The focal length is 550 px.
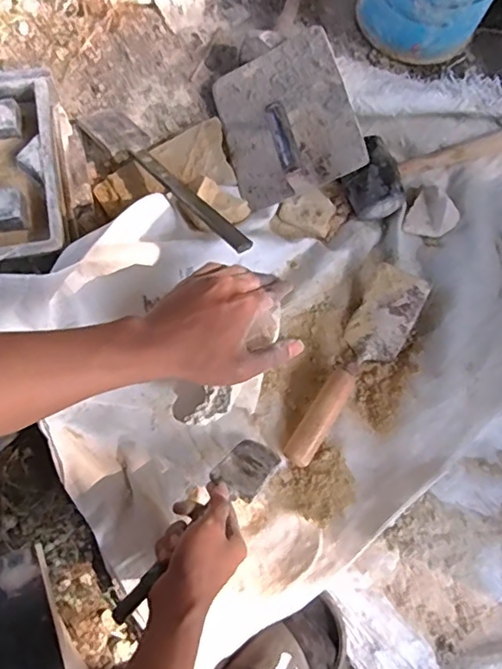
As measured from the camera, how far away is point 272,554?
60.9 cm

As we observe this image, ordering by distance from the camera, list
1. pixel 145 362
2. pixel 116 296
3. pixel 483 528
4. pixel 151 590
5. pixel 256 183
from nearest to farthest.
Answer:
pixel 145 362 < pixel 151 590 < pixel 116 296 < pixel 483 528 < pixel 256 183

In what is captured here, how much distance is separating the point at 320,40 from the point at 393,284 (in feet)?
1.091

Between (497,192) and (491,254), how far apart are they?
0.348 feet

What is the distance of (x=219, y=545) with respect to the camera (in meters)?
0.507

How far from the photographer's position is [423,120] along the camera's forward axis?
80.4cm

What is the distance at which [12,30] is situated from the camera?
2.554 ft

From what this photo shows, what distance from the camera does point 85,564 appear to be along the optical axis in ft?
1.984

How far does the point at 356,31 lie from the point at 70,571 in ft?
2.729

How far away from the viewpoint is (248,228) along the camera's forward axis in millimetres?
716

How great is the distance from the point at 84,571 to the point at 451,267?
0.573 metres

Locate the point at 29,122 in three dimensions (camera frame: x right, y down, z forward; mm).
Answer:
(-264, -253, 636)

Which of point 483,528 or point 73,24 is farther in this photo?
point 73,24

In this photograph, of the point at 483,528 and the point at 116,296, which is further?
the point at 483,528

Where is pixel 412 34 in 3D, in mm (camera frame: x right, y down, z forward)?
(220, -413, 773)

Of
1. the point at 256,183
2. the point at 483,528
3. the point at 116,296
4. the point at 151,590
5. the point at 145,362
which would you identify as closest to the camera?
the point at 145,362

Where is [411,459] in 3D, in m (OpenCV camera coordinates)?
(0.184, 0.145, 0.666)

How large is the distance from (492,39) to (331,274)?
45.9cm

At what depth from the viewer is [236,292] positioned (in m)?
0.474

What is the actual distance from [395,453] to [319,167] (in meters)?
0.362

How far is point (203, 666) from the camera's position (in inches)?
22.08

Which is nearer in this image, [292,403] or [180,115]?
[292,403]

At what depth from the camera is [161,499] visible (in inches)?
24.65
